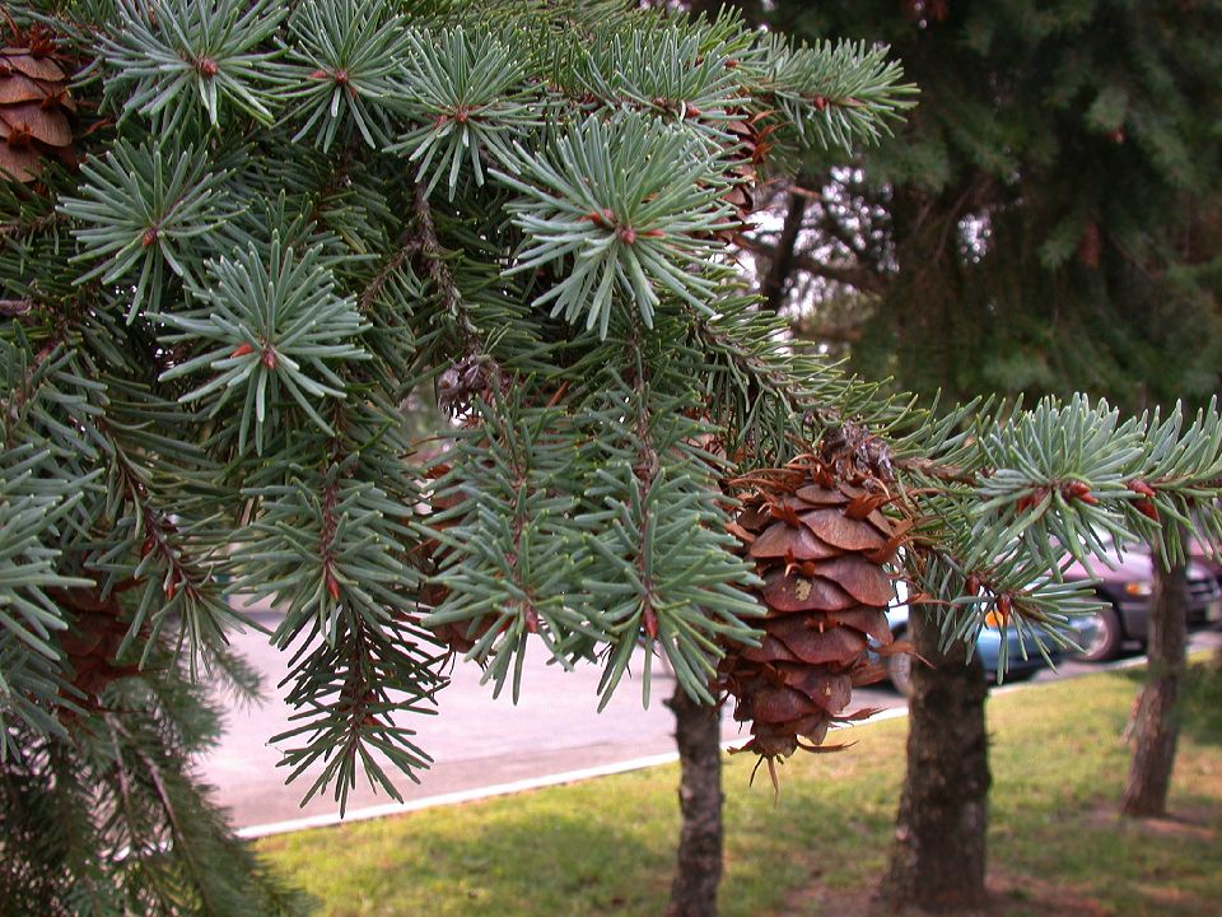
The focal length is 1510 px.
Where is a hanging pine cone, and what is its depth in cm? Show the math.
Pixel: (812, 601)
Edge pixels: (772, 767), (833, 461)
Size in pixels = √((833 - 772)² + (767 - 461)²) = 312 px
Real size ≈ 7.0 cm
Distance from the camera = focal length · real size / size in pixels = 1510 · 7.0 / 312 = 33.9 cm
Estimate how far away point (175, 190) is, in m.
0.337
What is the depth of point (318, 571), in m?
0.331
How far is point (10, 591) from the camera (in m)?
0.325
